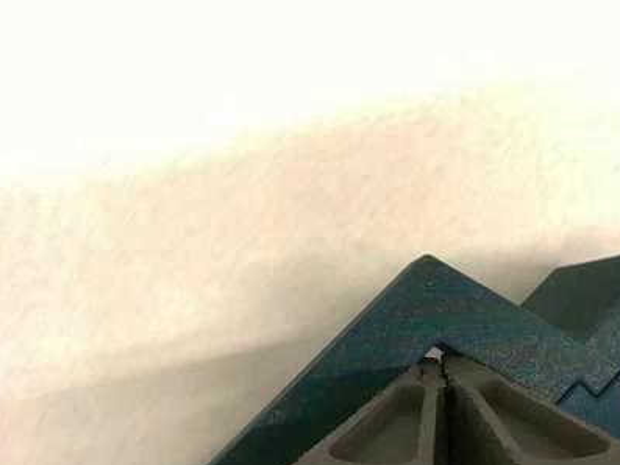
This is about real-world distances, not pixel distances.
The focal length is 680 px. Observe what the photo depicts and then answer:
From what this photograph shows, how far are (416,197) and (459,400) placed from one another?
0.12 meters

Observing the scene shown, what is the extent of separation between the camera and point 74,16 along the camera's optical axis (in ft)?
0.78

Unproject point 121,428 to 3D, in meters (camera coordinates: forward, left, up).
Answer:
(0.218, 0.059, -0.062)

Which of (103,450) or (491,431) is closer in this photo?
(491,431)

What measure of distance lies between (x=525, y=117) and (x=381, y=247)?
0.226 ft

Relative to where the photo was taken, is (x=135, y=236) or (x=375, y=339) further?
(x=135, y=236)

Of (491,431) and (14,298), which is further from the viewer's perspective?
(14,298)

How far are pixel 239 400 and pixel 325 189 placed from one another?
7.4 centimetres

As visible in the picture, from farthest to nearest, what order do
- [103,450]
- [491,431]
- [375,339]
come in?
[103,450] → [375,339] → [491,431]

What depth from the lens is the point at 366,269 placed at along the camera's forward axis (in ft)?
0.74

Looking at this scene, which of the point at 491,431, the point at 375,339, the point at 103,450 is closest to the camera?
the point at 491,431

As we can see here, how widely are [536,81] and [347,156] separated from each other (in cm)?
7.3

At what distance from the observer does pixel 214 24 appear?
0.779 ft

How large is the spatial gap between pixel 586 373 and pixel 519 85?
131mm

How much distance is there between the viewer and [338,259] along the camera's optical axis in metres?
0.23

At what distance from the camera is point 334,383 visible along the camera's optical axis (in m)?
0.14

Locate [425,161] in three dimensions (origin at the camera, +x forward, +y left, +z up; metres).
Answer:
(0.230, -0.040, 0.024)

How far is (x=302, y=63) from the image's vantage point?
23.5 cm

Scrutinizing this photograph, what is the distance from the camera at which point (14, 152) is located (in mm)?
231

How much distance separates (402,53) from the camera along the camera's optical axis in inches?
9.28

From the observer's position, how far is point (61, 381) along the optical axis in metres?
0.22

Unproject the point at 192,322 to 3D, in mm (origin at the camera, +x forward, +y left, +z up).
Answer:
(223, 37, -29)
